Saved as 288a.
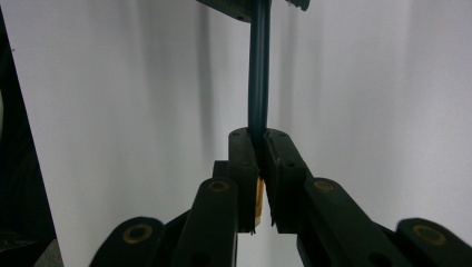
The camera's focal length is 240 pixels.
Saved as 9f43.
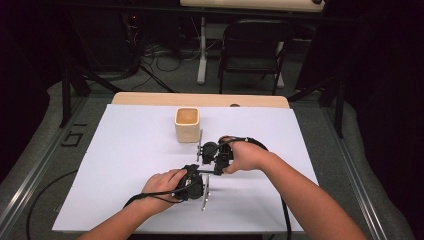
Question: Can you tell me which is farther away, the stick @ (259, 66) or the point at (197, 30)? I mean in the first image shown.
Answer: point at (197, 30)

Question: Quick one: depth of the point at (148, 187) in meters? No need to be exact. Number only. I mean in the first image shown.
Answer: 0.17

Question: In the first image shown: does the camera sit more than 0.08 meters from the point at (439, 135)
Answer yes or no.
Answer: Yes

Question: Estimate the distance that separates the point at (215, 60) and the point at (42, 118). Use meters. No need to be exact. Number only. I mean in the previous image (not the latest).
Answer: 0.13

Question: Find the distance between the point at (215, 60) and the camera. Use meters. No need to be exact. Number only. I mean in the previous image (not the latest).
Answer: 0.16

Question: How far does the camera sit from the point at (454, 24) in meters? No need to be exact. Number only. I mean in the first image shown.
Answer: 0.15

